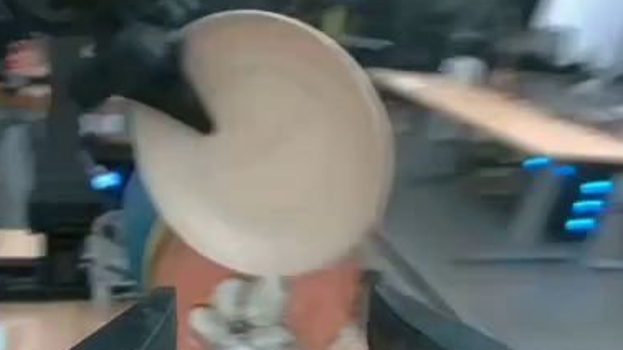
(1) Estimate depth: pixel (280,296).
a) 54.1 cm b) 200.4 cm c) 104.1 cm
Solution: a
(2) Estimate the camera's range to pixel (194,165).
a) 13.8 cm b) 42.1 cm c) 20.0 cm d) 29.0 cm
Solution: b
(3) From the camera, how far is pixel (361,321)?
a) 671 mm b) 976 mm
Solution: a
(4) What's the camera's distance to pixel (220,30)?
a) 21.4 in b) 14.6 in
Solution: b
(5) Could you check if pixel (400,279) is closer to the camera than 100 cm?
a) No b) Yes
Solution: a
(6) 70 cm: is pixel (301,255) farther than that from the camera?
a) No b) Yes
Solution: a
